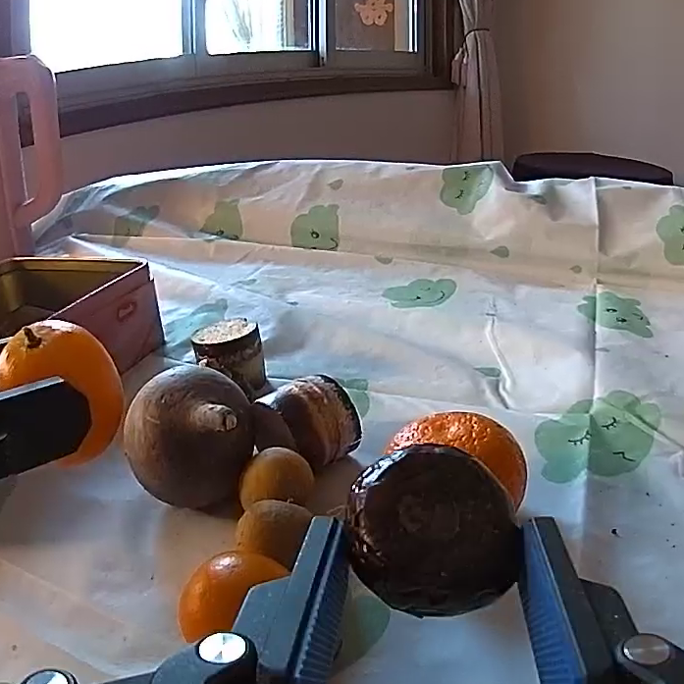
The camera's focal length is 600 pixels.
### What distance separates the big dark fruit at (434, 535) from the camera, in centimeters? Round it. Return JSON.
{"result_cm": 11}

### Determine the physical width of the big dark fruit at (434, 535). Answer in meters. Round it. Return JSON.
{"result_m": 0.03}

